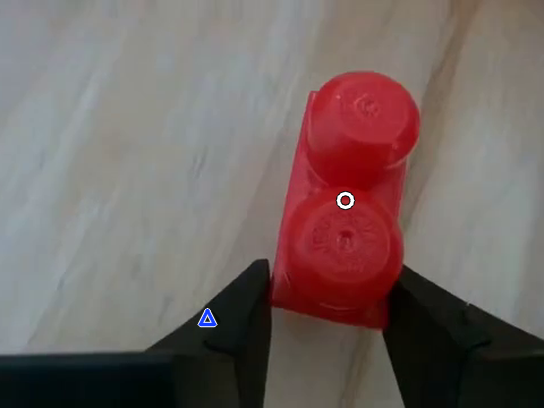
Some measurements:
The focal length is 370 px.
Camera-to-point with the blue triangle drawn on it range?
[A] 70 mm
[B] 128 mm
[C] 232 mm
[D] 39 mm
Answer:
[A] 70 mm
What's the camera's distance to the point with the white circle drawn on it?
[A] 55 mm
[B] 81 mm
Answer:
[B] 81 mm
